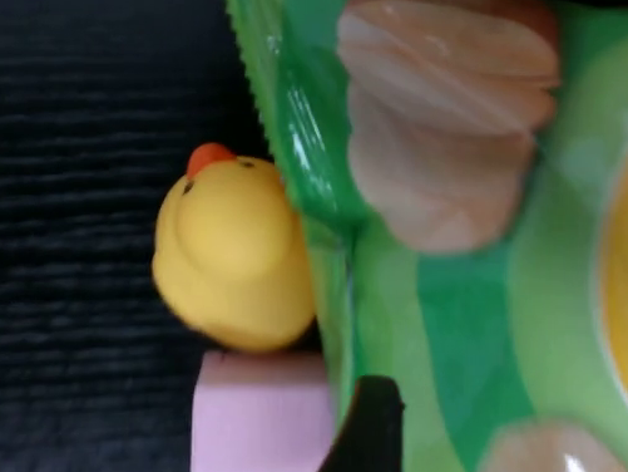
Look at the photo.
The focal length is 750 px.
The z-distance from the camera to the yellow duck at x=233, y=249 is 17 centimetres.
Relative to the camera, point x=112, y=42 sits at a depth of 21 centimetres.
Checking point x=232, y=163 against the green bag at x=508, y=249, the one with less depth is the green bag at x=508, y=249.
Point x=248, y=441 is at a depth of 18 centimetres.
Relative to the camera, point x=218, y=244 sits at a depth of 17 centimetres.
